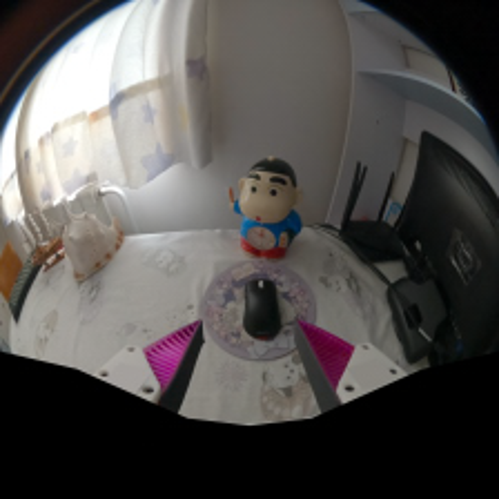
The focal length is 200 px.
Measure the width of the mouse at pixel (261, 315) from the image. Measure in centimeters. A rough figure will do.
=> I'd say 6 centimeters.
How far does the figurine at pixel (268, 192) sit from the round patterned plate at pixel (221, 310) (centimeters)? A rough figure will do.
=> 24 centimeters
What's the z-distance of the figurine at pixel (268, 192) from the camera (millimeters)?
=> 335 millimeters from the camera.
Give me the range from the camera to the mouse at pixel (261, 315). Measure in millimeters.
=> It's roughly 324 millimeters from the lens.
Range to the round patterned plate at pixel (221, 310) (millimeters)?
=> I'd say 364 millimeters.
